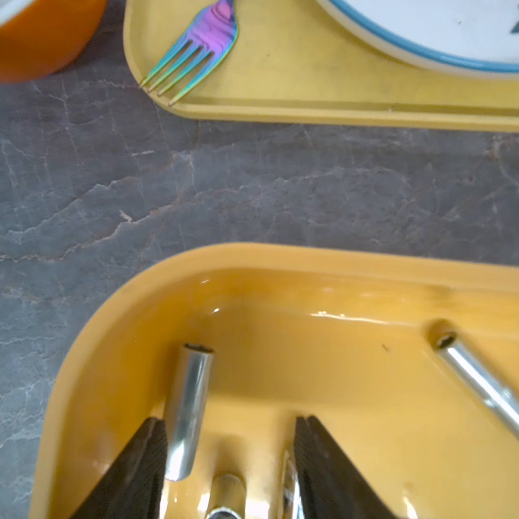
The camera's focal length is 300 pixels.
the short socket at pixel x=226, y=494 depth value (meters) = 0.118
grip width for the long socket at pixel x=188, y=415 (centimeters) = 1.6
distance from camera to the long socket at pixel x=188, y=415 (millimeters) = 118
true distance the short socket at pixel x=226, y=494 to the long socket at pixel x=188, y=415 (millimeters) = 33
